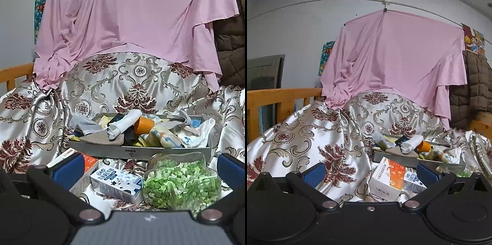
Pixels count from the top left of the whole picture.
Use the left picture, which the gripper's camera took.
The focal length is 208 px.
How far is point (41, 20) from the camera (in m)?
1.15
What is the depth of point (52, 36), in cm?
119.1
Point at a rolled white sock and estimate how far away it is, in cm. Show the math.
Location: (125, 124)
Edge pixels: (108, 133), (141, 111)
Apparent size = √((141 − 108)² + (133 − 111)²) = 40 px
Physical size ≈ 10.5 cm
Distance from the camera = focal length × physical size ÷ apparent size = 208 × 10.5 ÷ 40 = 54.6 cm
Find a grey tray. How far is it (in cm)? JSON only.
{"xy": [143, 151], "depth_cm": 45.9}
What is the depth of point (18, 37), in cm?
126.0
